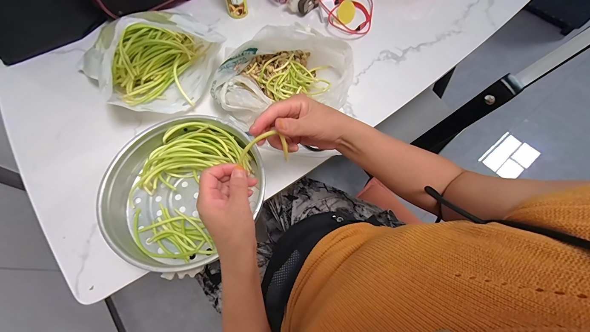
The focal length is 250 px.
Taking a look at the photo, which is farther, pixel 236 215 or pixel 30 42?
pixel 30 42

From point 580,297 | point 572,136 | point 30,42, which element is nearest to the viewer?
point 580,297

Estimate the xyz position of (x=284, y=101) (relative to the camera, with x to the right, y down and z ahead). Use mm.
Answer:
(-13, -78, 306)

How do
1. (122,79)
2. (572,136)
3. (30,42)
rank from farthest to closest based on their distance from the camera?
(572,136) → (30,42) → (122,79)

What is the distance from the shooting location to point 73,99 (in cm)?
57.3

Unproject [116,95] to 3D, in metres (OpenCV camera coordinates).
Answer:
(-0.348, -0.137, 0.488)

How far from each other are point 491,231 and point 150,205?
49.0 centimetres

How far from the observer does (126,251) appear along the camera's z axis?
0.369 metres

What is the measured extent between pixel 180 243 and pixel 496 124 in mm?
1757

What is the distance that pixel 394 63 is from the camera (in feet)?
1.940

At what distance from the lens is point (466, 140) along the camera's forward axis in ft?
5.283

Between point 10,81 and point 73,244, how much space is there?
17.98 inches

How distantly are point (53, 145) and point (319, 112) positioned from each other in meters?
0.565

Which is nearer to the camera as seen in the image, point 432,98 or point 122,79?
point 122,79

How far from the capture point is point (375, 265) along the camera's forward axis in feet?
0.879

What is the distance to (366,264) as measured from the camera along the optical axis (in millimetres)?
280

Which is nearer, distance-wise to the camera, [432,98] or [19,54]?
[19,54]

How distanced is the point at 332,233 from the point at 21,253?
100.9 cm

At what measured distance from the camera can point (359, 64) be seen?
888 millimetres

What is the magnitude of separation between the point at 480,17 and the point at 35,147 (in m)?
1.074

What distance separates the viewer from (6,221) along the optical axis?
824 millimetres

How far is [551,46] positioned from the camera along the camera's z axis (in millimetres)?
1597

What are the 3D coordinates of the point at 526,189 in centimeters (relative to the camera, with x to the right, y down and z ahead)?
(23.7, 2.4, 25.6)
